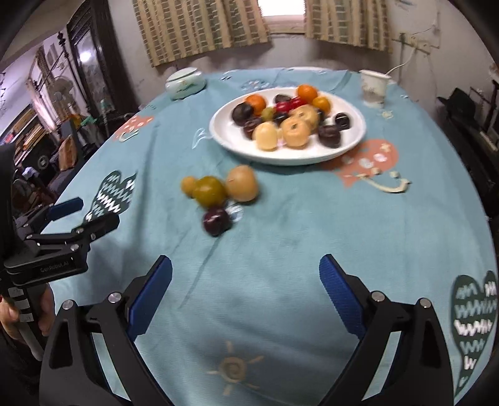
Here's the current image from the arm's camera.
If you stuck a marker halfway between the white paper cup and the small yellow round fruit near column 187, row 184, which side of the marker would the white paper cup be on, right or left?
right
If the small yellow round fruit near column 187, row 184 is to end up where the white paper cup is now, must it go left or right in the camera view?
right
If the photo is trimmed a little at a time from the bottom, which of the white paper cup or the tan round fruit near column 241, row 185 gets cut off first?
the tan round fruit
